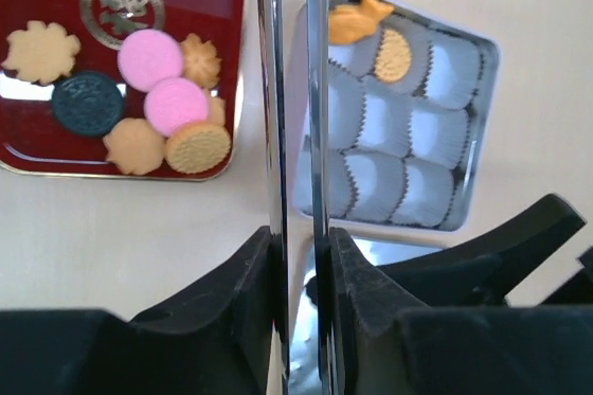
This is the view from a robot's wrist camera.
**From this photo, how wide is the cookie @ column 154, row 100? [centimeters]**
4.4 cm wide.

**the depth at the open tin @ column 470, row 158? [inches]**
Somewhere near 15.6 in.

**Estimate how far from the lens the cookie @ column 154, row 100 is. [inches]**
11.4 in, roughly.

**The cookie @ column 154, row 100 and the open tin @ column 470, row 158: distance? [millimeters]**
Around 285 mm.

